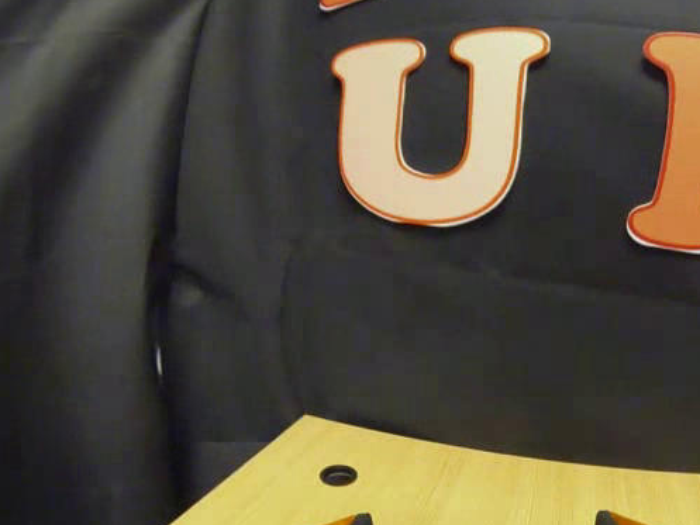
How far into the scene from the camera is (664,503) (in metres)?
0.41

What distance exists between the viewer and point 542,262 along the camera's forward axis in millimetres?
520

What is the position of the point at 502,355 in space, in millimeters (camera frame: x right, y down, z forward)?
(205, 143, 573)

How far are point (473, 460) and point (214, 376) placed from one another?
46.4 centimetres

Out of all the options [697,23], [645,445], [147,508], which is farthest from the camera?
[147,508]

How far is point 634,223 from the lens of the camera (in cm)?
44.5

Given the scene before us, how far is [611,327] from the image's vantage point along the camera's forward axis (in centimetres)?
48.6

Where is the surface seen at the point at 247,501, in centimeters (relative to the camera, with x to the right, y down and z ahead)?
(-16.8, 36.2, 53.8)

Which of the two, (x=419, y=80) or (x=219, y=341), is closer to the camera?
(x=419, y=80)

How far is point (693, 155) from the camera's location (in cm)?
39.1

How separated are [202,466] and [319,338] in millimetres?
348

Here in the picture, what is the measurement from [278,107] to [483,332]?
52.5 cm

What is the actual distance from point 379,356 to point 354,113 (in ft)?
1.38

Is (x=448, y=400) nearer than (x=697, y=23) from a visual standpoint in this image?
No

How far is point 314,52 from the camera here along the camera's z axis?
678mm

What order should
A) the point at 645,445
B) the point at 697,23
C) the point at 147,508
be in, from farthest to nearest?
1. the point at 147,508
2. the point at 645,445
3. the point at 697,23

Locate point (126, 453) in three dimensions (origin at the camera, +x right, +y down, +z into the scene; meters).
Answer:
(-0.399, 0.326, 0.622)

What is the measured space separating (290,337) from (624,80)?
65.9cm

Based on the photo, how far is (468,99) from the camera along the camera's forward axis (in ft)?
1.79

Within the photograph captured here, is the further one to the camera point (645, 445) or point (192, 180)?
point (192, 180)

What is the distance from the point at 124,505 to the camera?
0.59 m

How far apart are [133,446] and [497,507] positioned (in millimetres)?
583

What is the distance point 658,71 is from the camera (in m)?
0.40
